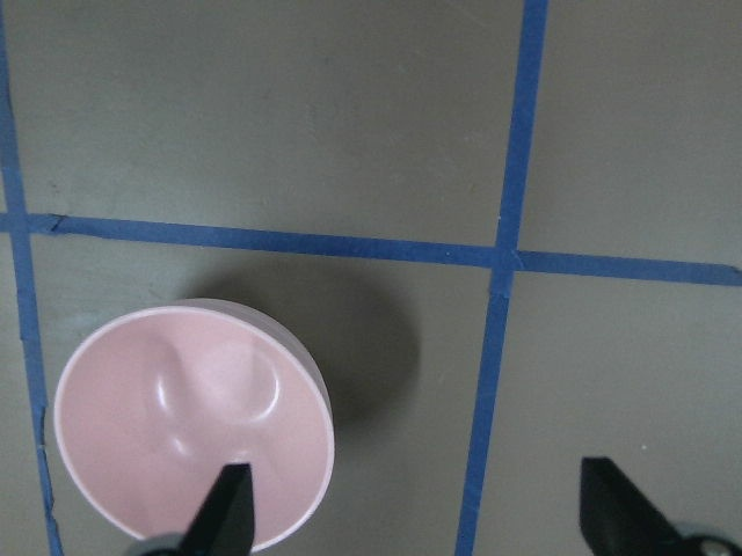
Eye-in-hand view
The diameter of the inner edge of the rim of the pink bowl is 115 mm.
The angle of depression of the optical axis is 73°.
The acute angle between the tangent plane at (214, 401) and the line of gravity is 85°.
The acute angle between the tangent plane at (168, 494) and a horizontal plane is 66°.
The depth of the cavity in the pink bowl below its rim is 52 mm.
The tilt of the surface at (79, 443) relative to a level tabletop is 70°.
